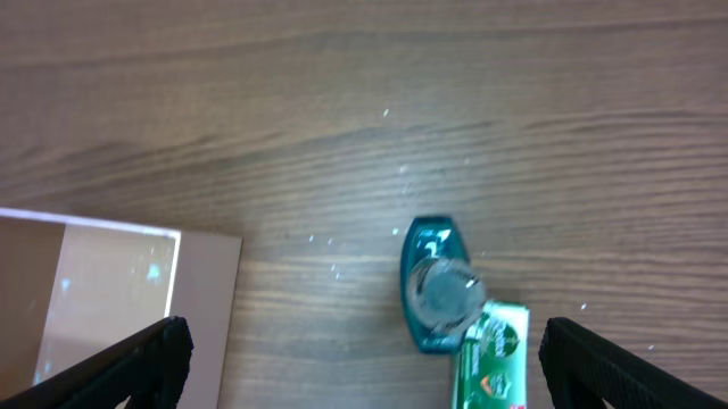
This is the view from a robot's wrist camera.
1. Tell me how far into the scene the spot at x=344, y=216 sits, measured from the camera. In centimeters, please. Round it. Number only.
34
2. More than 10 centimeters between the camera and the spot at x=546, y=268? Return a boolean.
true
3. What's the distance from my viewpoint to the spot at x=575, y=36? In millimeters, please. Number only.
333
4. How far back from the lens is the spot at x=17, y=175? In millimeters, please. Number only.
377
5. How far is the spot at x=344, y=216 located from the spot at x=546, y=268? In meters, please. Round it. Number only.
0.18
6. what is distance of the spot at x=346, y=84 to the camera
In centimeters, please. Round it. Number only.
35
